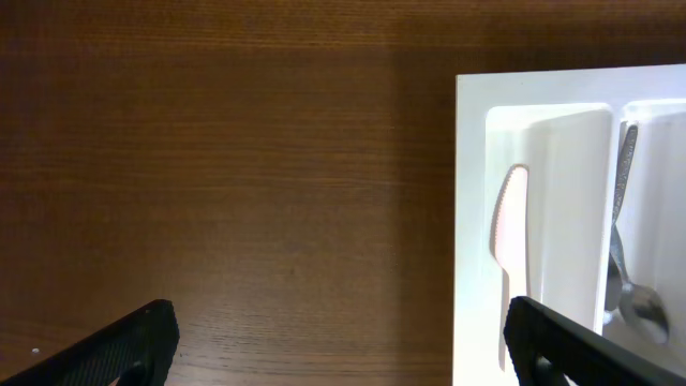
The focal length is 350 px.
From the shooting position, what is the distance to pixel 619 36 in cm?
24.2

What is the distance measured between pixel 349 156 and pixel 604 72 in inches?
6.57

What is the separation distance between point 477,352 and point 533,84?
0.175 metres

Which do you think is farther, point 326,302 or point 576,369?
point 326,302

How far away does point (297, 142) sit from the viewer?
26.8 cm

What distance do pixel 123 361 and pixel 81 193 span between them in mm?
275

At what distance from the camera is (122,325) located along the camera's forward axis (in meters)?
0.075

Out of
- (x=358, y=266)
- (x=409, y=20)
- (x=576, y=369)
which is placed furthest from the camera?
(x=358, y=266)

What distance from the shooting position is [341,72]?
258 mm

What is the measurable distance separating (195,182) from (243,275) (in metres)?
0.085

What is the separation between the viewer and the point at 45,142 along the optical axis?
28.1 centimetres

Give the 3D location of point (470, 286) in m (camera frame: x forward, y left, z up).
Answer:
(0.225, -0.082, -0.060)

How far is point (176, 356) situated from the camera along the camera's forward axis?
0.305m

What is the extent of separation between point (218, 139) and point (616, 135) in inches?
10.66

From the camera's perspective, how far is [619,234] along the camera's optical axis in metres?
0.265

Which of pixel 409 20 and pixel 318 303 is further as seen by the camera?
pixel 318 303

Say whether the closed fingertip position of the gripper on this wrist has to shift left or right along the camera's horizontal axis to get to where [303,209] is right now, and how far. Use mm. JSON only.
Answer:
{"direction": "left", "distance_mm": 30}

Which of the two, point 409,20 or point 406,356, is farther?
point 406,356

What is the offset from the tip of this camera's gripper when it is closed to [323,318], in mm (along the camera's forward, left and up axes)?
(194, 16, -71)

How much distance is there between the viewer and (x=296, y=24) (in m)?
0.255

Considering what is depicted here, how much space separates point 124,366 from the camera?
74mm

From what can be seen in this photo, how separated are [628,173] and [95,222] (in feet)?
1.389

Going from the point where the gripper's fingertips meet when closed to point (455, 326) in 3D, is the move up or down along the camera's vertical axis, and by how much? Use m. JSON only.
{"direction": "down", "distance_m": 0.054}

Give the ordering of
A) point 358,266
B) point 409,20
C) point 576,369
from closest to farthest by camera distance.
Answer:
point 576,369 → point 409,20 → point 358,266

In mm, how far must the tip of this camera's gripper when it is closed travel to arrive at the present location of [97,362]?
55

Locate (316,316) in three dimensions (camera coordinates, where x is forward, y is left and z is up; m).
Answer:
(0.290, 0.022, -0.102)

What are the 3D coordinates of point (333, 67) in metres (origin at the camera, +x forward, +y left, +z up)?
(0.258, 0.007, 0.094)
